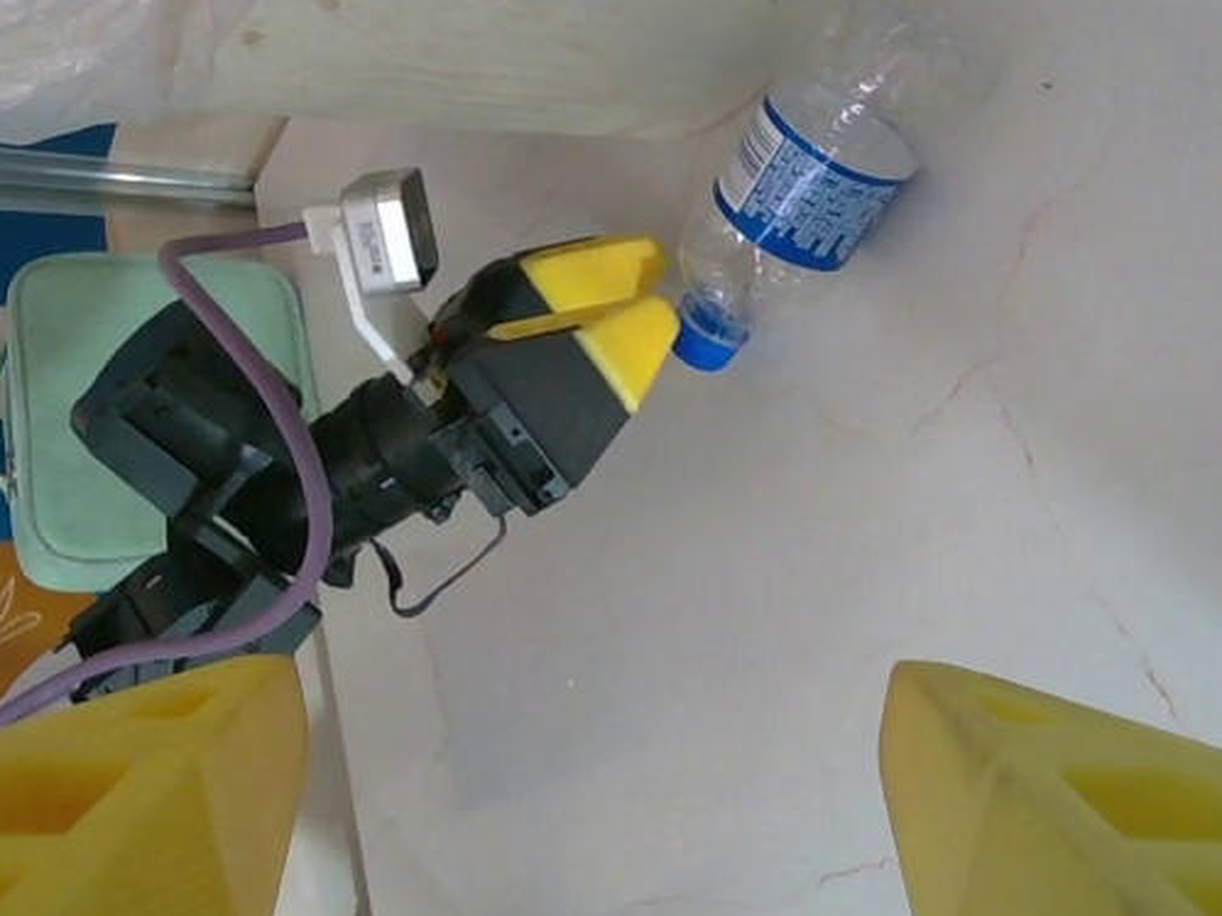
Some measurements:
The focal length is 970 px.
<question>How wide do my fingers need to spread to hold the bottle (centimetres)?</question>
<answer>5.3</answer>
<question>How far back from the lens is the bottle (centimetres)?</question>
<answer>31.4</answer>
<question>So how far away from us is the mint-green case in this picture (centimetres)?</question>
<answer>67.9</answer>
<question>Along its longest axis, how long is the bottle (centimetres)?</question>
<answer>15.2</answer>
